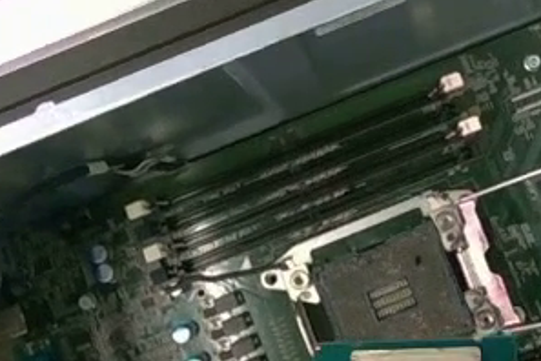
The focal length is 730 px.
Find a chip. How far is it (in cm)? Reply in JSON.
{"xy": [394, 288], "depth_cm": 31.9}
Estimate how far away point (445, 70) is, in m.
0.328
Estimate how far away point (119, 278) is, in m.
0.326
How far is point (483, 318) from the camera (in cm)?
31.4
